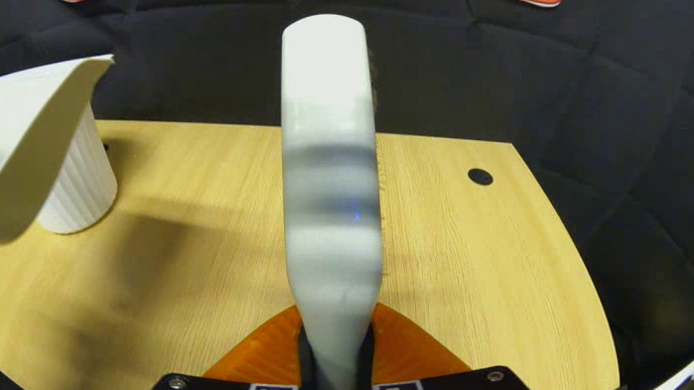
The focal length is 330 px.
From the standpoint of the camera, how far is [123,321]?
0.818 feet

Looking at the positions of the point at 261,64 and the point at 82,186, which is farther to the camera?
the point at 261,64

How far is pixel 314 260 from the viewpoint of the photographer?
0.102 m

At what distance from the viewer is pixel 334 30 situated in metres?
0.110

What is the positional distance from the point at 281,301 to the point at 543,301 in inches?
12.00

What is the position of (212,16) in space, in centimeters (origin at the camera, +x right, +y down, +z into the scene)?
(-22.5, -33.8, 42.1)

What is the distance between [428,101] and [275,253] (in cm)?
39.2

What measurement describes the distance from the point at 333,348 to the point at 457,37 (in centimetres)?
52.7

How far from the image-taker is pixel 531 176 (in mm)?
502

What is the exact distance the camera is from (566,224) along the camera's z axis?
25.37 inches

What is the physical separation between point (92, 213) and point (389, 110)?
0.518 meters

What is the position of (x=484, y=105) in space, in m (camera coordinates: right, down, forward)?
(0.258, -0.180, 0.529)

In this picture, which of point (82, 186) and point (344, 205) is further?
point (82, 186)

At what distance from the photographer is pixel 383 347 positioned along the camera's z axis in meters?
0.103

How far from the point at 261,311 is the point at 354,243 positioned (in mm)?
241

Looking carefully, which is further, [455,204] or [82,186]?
[455,204]

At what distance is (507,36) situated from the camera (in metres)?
0.431

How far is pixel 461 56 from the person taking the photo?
0.466m

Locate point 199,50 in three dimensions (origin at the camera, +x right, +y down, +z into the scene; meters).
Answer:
(-0.263, -0.288, 0.465)

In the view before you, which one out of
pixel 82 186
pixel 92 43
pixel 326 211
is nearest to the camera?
pixel 326 211

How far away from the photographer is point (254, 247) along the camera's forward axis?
357 millimetres

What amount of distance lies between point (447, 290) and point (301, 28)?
0.324 m

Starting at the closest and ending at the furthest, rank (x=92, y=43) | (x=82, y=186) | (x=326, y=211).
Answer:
(x=326, y=211)
(x=82, y=186)
(x=92, y=43)
